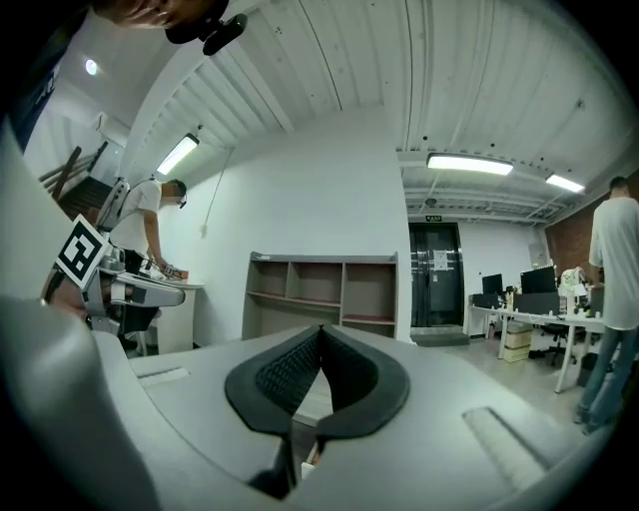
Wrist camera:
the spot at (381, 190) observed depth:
892 millimeters
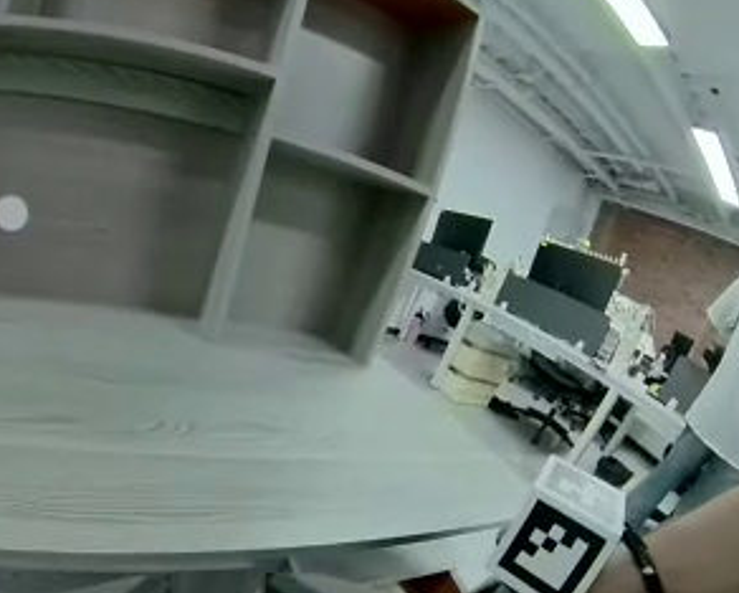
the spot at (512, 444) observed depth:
2750 millimeters
